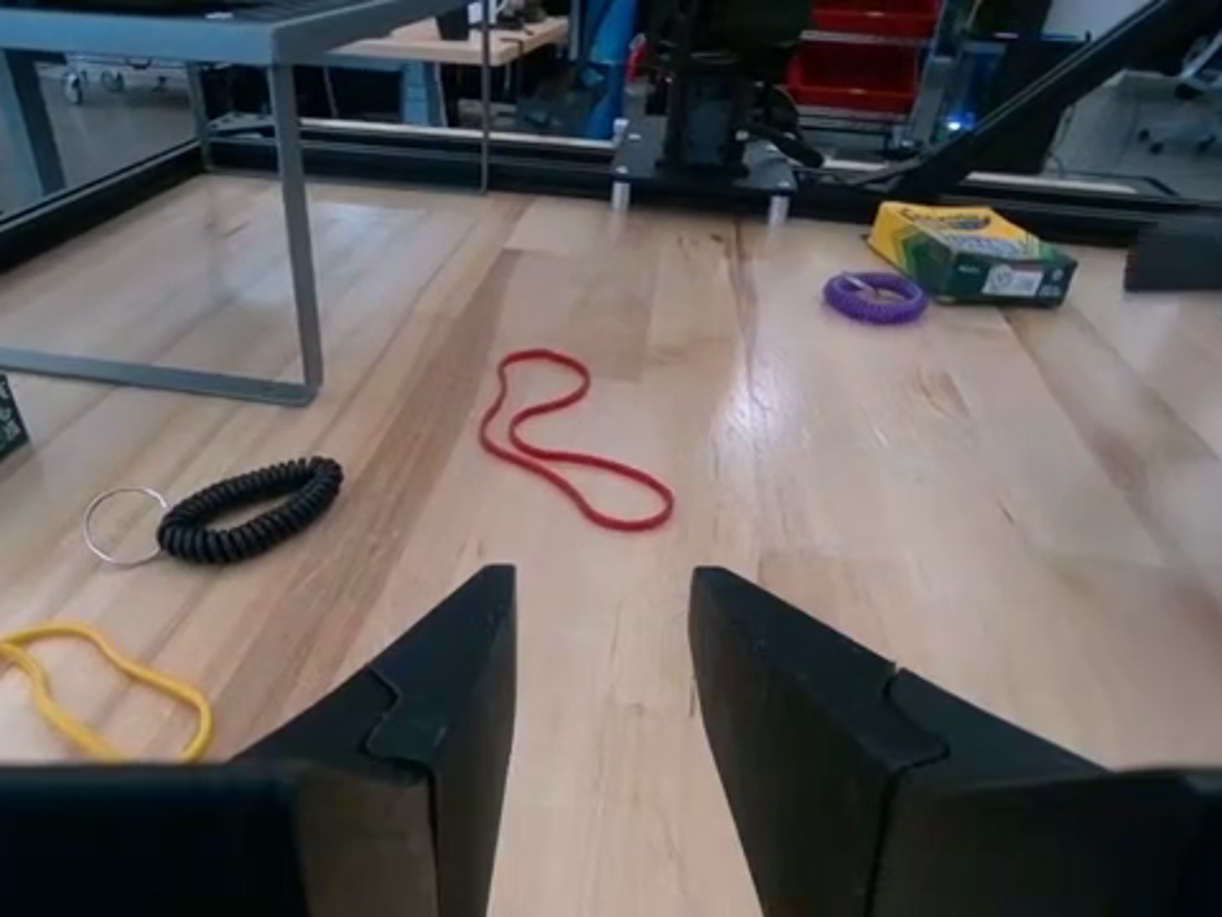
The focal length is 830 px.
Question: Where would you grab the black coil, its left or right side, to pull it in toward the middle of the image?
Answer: right

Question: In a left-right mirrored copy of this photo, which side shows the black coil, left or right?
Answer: right

